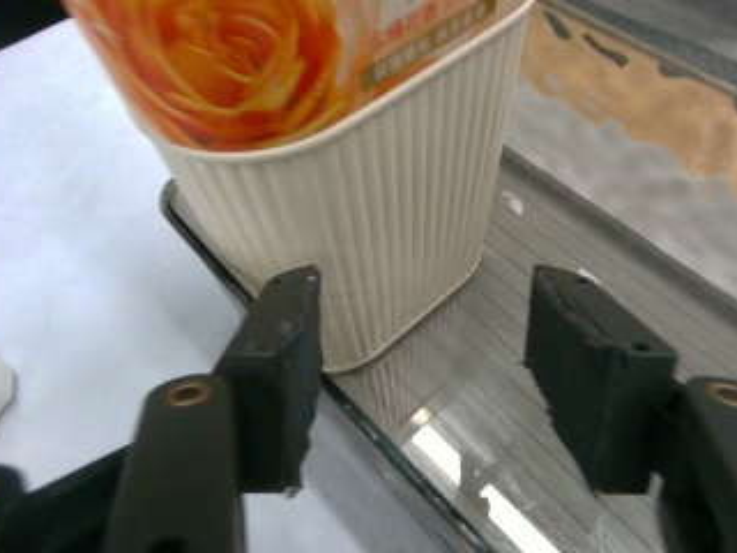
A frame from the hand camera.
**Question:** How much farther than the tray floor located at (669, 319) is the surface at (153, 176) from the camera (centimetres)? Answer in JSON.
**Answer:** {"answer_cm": 6.2}

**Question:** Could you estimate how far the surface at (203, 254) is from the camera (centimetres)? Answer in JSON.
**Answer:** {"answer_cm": 13.3}

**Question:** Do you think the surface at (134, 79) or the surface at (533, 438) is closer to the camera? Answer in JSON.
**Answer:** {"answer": "surface at (134, 79)"}

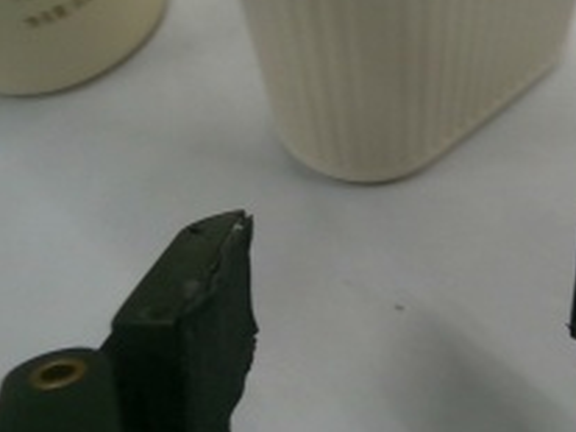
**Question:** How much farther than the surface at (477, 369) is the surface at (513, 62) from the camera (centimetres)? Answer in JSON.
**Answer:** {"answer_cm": 2.2}

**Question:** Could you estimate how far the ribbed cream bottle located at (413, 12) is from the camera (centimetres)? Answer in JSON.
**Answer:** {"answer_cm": 11.9}

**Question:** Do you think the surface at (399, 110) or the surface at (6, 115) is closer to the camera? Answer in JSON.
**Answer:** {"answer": "surface at (399, 110)"}

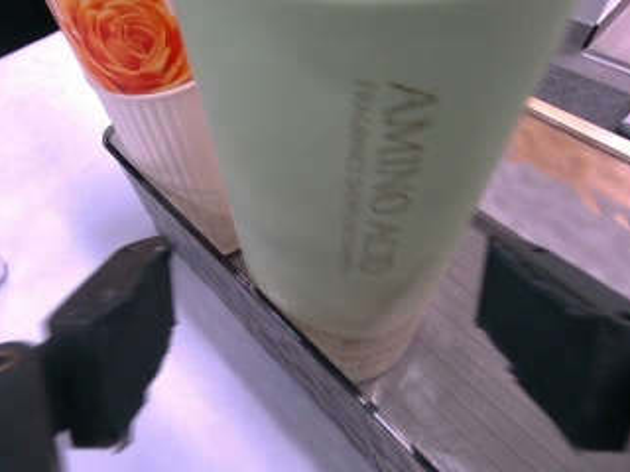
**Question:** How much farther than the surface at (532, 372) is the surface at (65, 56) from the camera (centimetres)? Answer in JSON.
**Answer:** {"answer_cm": 28.2}

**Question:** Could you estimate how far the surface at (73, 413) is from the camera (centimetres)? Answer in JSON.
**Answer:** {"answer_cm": 6.4}

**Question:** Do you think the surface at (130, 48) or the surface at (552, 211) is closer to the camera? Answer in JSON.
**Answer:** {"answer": "surface at (130, 48)"}

